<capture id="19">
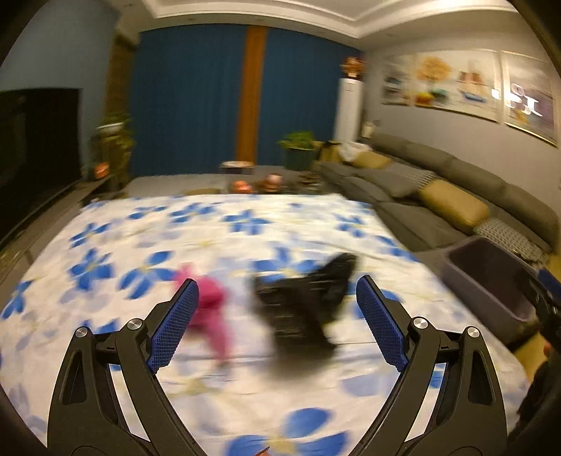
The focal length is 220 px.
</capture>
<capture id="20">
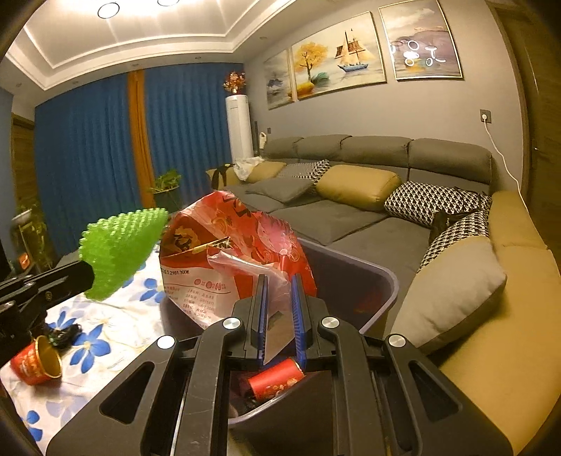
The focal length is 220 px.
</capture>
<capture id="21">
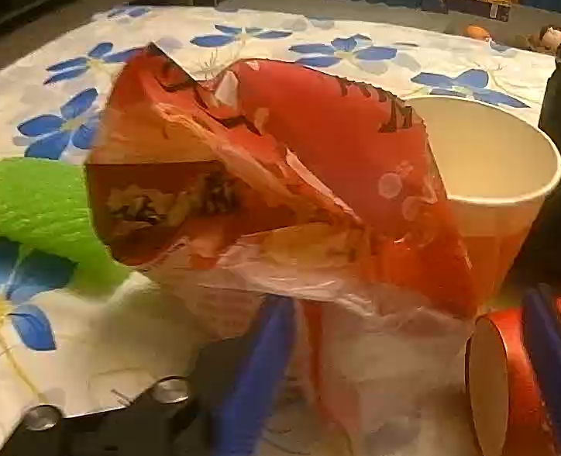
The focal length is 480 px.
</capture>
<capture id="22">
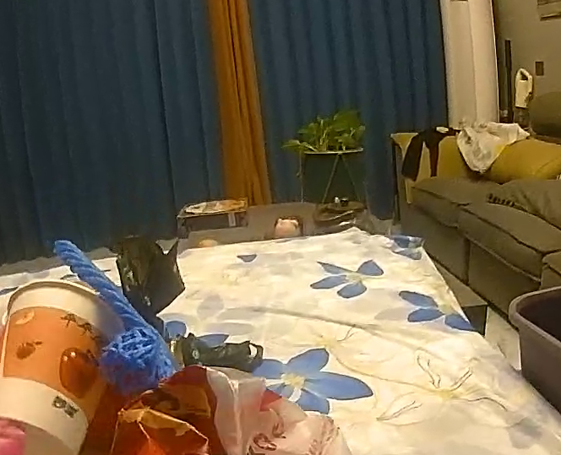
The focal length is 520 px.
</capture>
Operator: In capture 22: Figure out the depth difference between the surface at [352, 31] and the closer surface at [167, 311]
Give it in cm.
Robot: 282.7
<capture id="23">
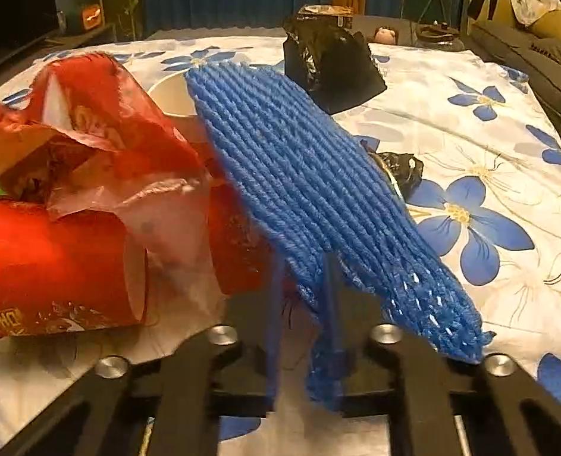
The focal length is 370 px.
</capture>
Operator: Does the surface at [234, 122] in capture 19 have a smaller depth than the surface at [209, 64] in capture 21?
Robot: no
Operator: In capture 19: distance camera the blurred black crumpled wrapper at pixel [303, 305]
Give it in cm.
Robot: 21.2
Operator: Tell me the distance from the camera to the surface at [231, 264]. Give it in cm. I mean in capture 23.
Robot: 15.6
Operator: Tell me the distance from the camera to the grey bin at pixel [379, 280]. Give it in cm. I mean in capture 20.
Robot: 21.8
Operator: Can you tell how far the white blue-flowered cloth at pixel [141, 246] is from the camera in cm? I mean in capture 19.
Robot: 31.9
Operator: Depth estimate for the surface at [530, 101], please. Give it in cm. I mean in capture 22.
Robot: 308.5
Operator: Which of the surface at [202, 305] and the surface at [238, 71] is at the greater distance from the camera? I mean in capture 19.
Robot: surface at [238, 71]
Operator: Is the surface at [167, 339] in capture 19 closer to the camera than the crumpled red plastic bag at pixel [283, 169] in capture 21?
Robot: yes
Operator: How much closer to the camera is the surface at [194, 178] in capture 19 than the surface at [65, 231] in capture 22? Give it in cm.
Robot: 52.6
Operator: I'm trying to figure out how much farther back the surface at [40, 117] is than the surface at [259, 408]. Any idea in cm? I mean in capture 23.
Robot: 5.3
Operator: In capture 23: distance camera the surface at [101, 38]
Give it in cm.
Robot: 175.3
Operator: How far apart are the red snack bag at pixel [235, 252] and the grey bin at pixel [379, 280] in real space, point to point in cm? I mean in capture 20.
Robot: 16.4
